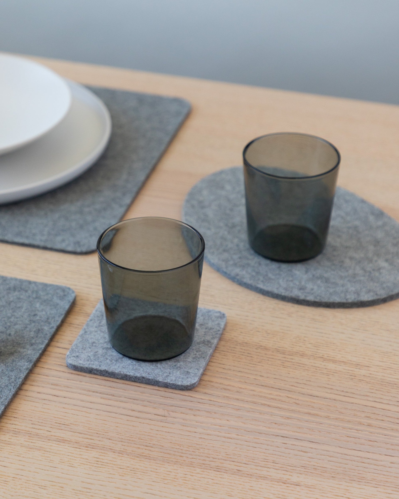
Distance of the tall smoke glass tumbler near (151, 286) from the lens?
About 23.6 in
Check whether the width of the tall smoke glass tumbler near (151, 286) is under 2.3 in. Yes or no?
No
